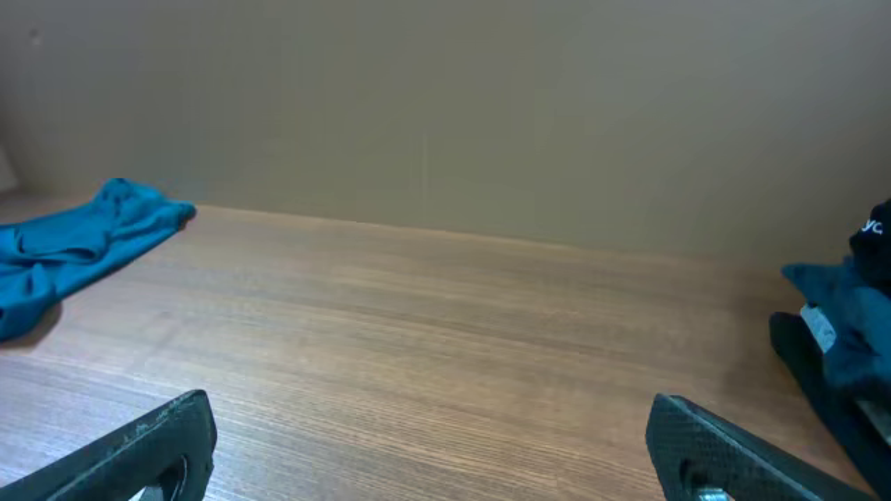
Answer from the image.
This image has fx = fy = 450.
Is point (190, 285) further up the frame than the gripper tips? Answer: yes
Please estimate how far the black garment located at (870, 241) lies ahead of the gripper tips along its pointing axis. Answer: roughly 26.9 cm
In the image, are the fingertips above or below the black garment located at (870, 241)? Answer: below
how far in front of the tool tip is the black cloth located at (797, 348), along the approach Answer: roughly 24.6 cm
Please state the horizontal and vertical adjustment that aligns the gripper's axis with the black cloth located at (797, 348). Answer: right: 30.6 cm; down: 16.7 cm
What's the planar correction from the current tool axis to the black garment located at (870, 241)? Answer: right: 35.2 cm; down: 7.6 cm
